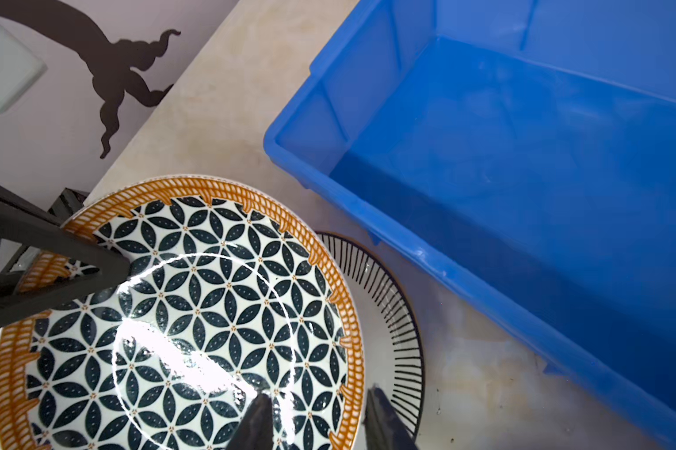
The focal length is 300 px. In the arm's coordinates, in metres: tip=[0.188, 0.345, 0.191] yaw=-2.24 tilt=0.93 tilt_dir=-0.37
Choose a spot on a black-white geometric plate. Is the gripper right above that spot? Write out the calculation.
Black-white geometric plate: pixel (383, 310)
Going straight down, the gripper lands at: (392, 384)
Gap right in the image ≈ -0.001 m
Gap up in the image ≈ 0.056 m
Image right, in the arm's axes = (cos(yaw), sin(yaw)) = (cos(-2.24), sin(-2.24)) = (-0.620, -0.784)
Image up, in the arm's axes = (-sin(yaw), cos(yaw)) = (0.784, -0.620)
Move = gap right * image right + gap up * image up = -0.001 * (-0.620, -0.784) + 0.056 * (0.784, -0.620) = (0.045, -0.034) m
New position = tip + move = (0.188, 0.345) + (0.045, -0.034) = (0.233, 0.311) m
Length of the move = sqrt(0.045^2 + (-0.034)^2) = 0.056 m
Lined up (within 0.02 m)? 0.056 >= 0.02, so no
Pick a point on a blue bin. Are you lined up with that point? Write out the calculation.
Blue bin: pixel (525, 126)
Going straight down, the gripper lands at: (392, 384)
Gap right in the image ≈ 0.140 m
Gap up in the image ≈ 0.199 m
Image right, in the arm's axes = (cos(yaw), sin(yaw)) = (cos(-2.24), sin(-2.24)) = (-0.620, -0.784)
Image up, in the arm's axes = (-sin(yaw), cos(yaw)) = (0.784, -0.620)
Move = gap right * image right + gap up * image up = 0.140 * (-0.620, -0.784) + 0.199 * (0.784, -0.620) = (0.069, -0.233) m
New position = tip + move = (0.188, 0.345) + (0.069, -0.233) = (0.257, 0.112) m
Length of the move = sqrt(0.069^2 + (-0.233)^2) = 0.243 m
Lined up (within 0.02 m)? 0.243 >= 0.02, so no
